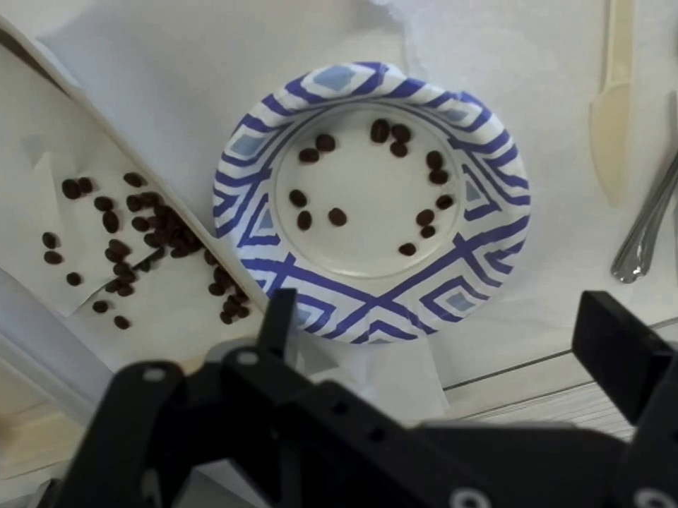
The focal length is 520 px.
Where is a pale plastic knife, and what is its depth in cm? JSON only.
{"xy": [612, 134], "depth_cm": 25.1}
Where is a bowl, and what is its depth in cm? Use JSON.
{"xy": [369, 191], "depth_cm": 27.5}
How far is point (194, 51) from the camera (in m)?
0.24
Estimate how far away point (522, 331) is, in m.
0.33
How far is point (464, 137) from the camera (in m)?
0.23
